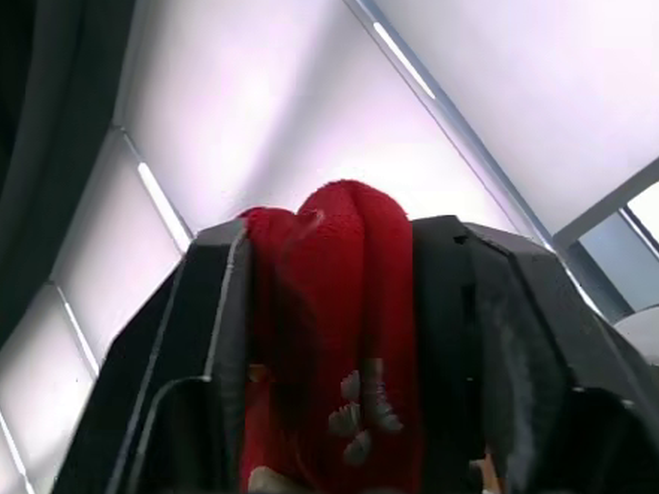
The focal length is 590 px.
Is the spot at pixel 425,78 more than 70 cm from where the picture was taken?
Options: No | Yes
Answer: Yes
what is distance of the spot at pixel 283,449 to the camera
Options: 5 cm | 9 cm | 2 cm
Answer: 9 cm
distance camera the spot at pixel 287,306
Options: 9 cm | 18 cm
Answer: 9 cm
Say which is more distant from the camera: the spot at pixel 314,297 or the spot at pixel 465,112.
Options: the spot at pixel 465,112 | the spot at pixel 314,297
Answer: the spot at pixel 465,112
